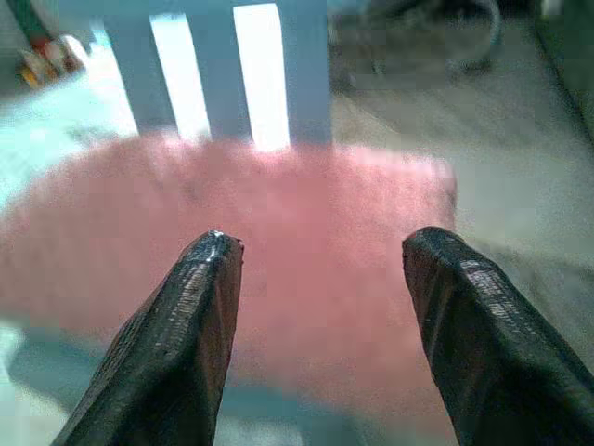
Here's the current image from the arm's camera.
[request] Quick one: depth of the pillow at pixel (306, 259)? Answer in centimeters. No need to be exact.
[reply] about 29 cm
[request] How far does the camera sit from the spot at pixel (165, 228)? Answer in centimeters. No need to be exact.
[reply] about 32 cm
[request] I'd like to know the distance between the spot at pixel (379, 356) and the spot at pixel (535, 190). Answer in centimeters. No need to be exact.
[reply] about 80 cm
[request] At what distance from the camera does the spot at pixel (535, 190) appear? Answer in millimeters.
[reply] about 869 mm
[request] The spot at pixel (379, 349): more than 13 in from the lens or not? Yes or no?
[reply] no
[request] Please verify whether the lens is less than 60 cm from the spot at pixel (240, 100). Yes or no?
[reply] yes
